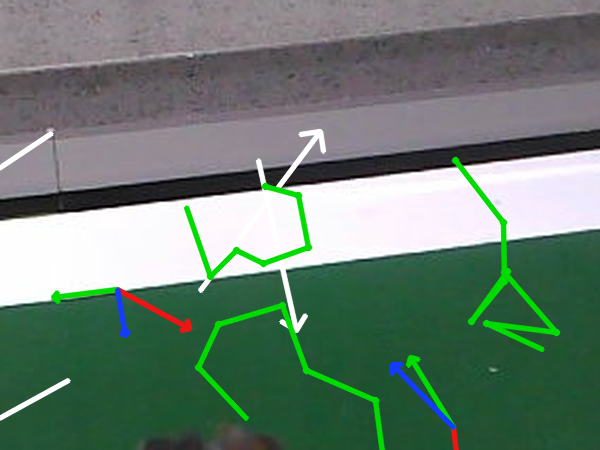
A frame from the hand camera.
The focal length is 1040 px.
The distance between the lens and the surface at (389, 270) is 46 centimeters.
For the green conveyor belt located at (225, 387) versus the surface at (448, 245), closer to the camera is the green conveyor belt located at (225, 387).
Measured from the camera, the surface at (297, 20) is 60 centimeters away.
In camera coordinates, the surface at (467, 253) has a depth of 47 centimeters.
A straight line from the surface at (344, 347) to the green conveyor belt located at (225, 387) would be 5 centimeters long.
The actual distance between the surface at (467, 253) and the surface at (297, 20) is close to 20 centimeters.
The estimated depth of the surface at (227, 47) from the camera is 57 centimeters.
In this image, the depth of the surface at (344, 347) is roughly 42 centimeters.
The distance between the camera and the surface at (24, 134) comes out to 57 centimeters.
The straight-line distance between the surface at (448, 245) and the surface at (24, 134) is 24 centimeters.
